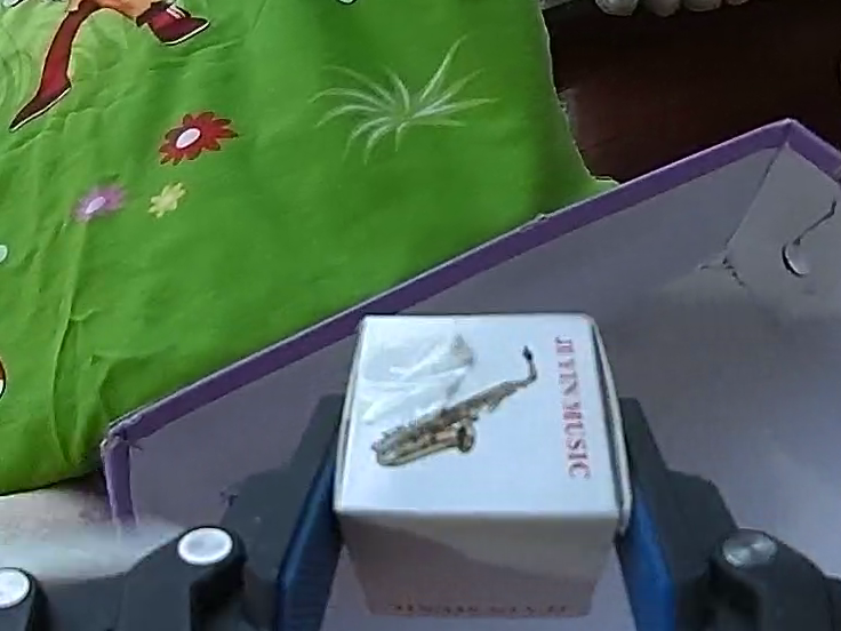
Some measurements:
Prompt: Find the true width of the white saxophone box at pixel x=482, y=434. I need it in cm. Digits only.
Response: 4.3

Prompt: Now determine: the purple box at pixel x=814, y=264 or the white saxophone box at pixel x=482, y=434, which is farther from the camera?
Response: purple box

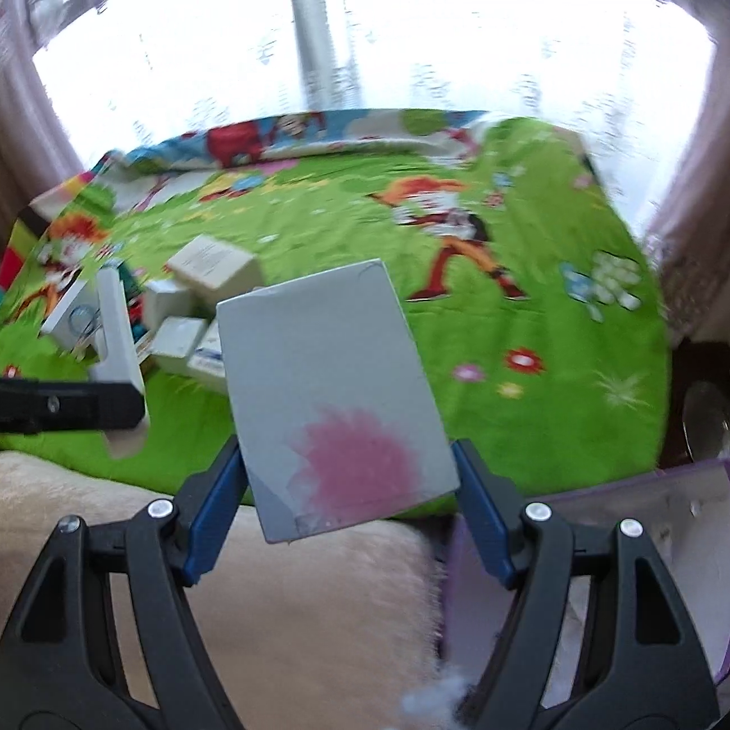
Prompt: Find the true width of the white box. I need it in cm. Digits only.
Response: 6.5

